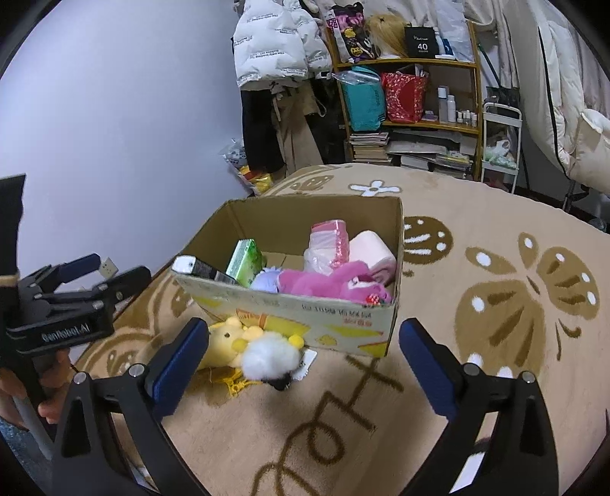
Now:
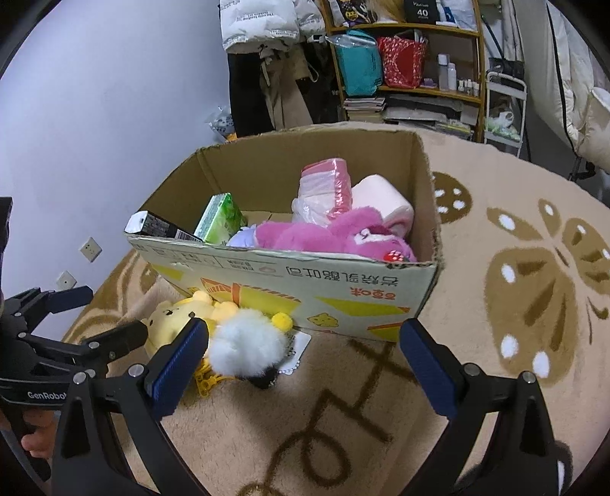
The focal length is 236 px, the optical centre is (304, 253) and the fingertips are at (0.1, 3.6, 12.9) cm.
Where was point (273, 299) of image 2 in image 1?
[291, 325]
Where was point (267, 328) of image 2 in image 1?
[285, 346]
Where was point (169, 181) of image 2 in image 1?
[204, 229]
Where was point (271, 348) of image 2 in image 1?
[288, 361]
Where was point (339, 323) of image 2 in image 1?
[338, 342]
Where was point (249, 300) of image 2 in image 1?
[273, 325]
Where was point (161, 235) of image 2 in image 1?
[206, 276]
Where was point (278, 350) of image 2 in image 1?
[293, 362]
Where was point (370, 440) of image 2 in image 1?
[358, 429]
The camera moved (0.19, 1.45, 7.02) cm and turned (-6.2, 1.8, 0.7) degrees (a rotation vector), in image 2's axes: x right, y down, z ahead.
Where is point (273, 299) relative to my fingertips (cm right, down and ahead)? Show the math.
In image 1: (291, 325)
Lens distortion: too large to triangulate
Estimated depth: about 16.1 cm
Right of the camera = (x - centre x) * depth / focal length = (273 - 304) * 16.1 / 236 = -2.1 cm
Down from the camera = (y - centre y) * depth / focal length = (299 - 253) * 16.1 / 236 = 3.1 cm
Offset = (right, down, depth) - fingertips = (-2.1, 3.1, 16.1) - (0.1, 3.6, 12.9) = (-2.2, -0.5, 3.2) cm
Between the fingers? no
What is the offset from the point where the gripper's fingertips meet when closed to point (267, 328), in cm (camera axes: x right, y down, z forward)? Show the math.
In image 1: (285, 346)
Lens distortion: too large to triangulate
Estimated depth: about 16.1 cm
Right of the camera: about -2.6 cm
Down from the camera: about 5.4 cm
Offset = (right, down, depth) - fingertips = (-2.6, 5.4, 16.1) - (0.1, 3.6, 12.9) = (-2.7, 1.8, 3.2) cm
Between the fingers? no
